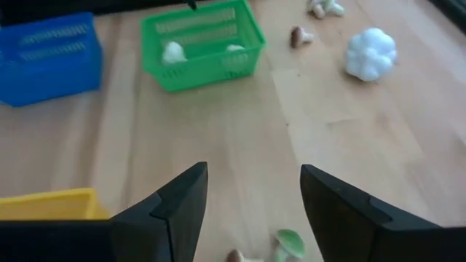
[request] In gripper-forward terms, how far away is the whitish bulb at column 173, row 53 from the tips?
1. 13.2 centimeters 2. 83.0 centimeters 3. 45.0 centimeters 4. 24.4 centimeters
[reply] 4
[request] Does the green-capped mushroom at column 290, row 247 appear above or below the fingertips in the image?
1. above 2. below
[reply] 2
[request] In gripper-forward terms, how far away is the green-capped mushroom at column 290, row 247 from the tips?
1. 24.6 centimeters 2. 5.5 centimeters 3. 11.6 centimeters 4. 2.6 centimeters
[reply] 2
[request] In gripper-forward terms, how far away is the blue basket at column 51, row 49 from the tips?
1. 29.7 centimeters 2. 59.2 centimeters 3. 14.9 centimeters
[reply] 1
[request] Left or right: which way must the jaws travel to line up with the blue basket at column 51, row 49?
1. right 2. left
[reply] 2
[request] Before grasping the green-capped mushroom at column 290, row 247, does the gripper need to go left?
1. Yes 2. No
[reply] 2
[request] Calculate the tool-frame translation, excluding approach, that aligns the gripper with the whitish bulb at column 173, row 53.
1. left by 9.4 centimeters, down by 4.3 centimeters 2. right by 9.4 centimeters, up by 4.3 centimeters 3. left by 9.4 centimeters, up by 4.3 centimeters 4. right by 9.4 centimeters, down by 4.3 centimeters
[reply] 3
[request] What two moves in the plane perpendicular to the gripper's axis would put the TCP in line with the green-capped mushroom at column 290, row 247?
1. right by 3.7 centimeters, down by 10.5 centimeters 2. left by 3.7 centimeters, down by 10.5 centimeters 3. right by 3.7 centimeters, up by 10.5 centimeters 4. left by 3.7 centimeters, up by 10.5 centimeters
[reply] 1
